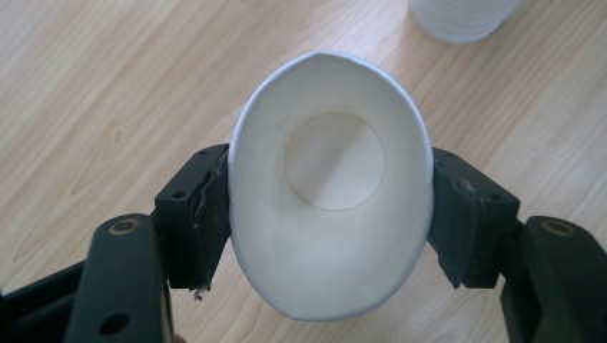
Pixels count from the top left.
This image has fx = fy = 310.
Would you mind estimating how wide the single white paper cup located at (329,193) is in millimeters?
61
What distance is the single white paper cup located at (329,193) from the camera at in millimeters?
128
